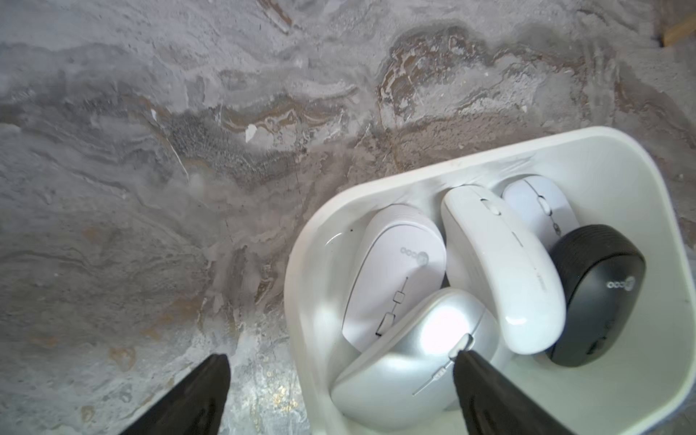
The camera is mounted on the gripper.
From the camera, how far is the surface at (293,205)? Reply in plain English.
0.172 m.

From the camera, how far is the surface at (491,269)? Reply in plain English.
0.142 m.

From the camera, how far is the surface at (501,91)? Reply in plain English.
0.212 m.

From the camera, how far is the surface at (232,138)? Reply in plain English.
0.168 m.

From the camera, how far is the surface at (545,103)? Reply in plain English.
0.221 m.

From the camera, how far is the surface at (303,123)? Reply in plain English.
0.178 m.

